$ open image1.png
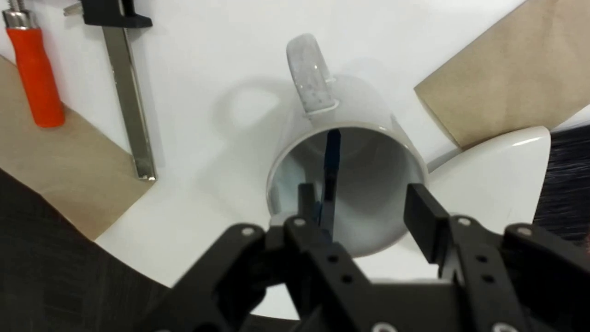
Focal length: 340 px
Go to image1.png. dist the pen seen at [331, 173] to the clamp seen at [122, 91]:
182 mm
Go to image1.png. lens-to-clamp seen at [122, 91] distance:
275 mm
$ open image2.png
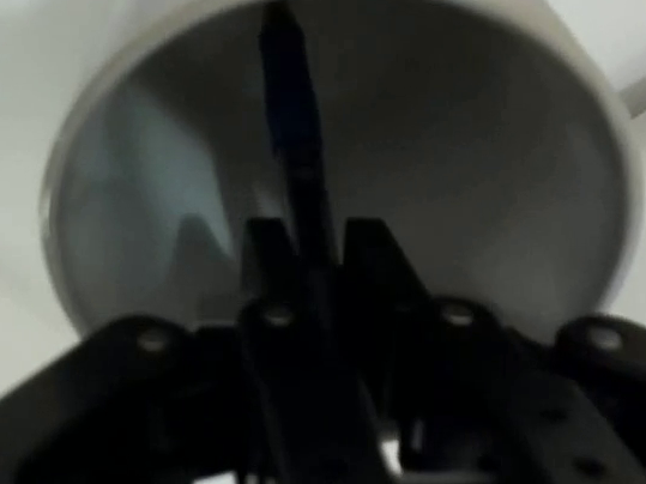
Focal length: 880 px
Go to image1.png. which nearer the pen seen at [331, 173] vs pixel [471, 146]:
The pen seen at [331, 173]
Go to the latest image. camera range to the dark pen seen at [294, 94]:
188 mm
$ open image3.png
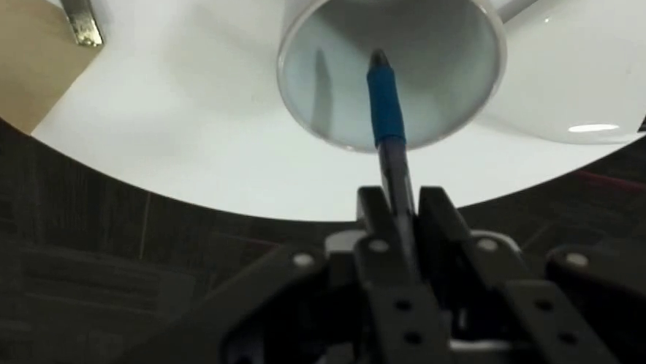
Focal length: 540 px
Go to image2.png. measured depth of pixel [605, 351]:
128 mm
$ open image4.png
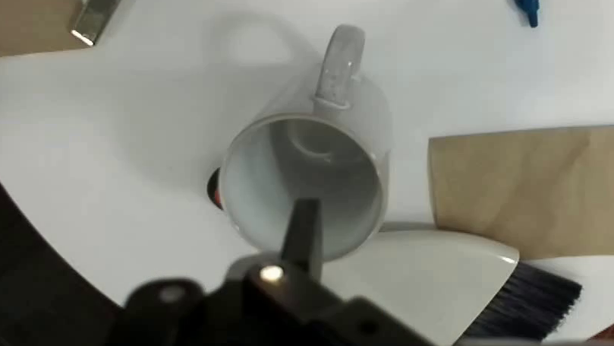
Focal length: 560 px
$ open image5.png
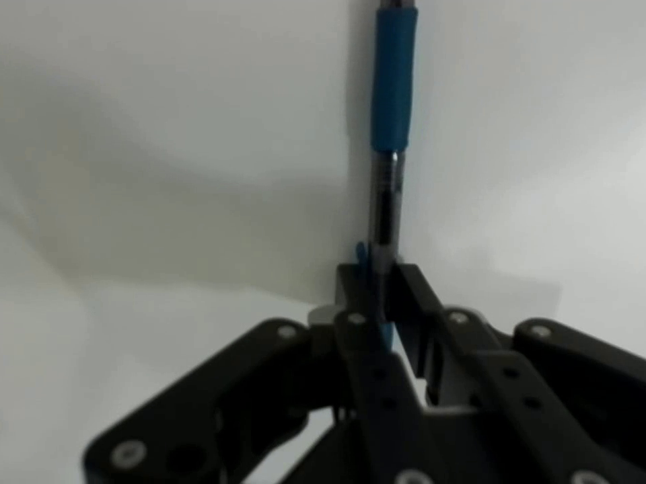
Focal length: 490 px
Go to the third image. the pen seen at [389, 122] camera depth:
189 mm
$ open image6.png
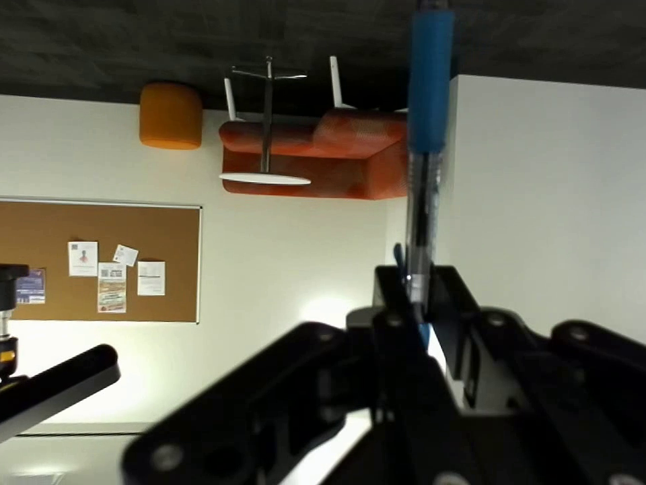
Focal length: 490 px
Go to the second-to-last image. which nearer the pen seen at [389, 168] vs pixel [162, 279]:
The pen seen at [389, 168]
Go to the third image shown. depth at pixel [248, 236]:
1804 mm
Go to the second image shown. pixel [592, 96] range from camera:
131 mm
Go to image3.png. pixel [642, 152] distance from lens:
1567 mm
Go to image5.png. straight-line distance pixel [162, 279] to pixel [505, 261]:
121 mm
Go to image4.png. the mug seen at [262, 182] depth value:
343 mm
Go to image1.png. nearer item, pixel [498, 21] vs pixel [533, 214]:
Pixel [498, 21]
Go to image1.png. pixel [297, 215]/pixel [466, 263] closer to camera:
Pixel [466, 263]
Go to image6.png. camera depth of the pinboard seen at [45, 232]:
4775 mm
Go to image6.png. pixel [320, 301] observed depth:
5181 mm
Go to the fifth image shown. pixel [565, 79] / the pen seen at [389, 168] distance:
59 mm
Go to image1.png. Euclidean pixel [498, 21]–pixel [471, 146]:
102 mm
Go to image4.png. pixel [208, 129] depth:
426 mm
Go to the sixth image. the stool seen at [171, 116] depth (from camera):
4347 mm
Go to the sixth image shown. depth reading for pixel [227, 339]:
5105 mm
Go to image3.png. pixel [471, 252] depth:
127 mm
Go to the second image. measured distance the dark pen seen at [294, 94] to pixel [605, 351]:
87 mm
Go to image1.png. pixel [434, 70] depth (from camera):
272 mm
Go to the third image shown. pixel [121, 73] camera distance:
361 mm
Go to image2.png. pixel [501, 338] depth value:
130 mm
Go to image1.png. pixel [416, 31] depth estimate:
258 mm
